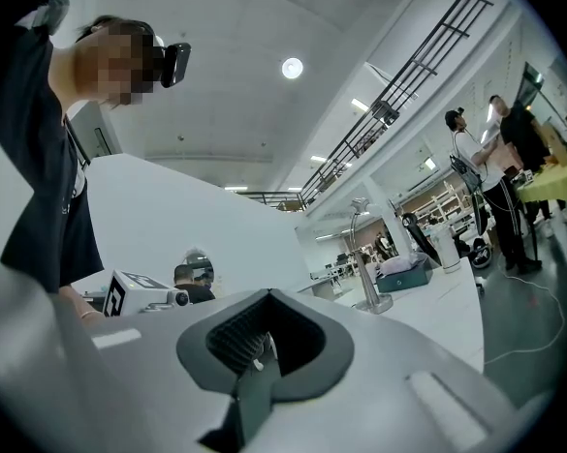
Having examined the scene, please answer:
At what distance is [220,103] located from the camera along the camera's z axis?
341.6cm

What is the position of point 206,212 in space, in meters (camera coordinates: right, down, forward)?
(-1.186, -0.211, 2.102)

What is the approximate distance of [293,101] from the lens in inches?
150.39

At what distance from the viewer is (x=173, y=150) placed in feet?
14.063

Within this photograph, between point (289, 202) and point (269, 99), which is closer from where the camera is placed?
point (269, 99)

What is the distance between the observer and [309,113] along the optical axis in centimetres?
396.8

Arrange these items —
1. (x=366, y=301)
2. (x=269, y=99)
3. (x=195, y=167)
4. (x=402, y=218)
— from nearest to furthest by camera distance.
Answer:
(x=366, y=301)
(x=402, y=218)
(x=269, y=99)
(x=195, y=167)

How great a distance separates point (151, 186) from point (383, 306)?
2951mm

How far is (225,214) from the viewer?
2.231 metres

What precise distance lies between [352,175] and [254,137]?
3833mm

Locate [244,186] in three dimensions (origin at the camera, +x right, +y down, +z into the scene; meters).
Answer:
(-2.023, -2.107, 7.351)

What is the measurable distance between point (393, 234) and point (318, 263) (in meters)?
3.781

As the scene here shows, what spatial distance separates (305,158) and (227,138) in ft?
11.222

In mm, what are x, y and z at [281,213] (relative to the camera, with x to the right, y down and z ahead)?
(-36, -246, 2746)

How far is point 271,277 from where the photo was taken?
216.9 centimetres

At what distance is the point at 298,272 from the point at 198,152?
561.6 cm

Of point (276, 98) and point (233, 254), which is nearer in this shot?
point (233, 254)

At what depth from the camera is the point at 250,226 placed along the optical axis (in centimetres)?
235.3

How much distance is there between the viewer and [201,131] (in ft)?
13.309

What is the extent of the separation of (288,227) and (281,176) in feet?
14.636

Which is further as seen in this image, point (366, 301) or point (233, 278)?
point (233, 278)

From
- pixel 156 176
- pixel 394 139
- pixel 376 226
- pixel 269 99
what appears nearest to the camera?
pixel 156 176

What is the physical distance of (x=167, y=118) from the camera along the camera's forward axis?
3201 mm
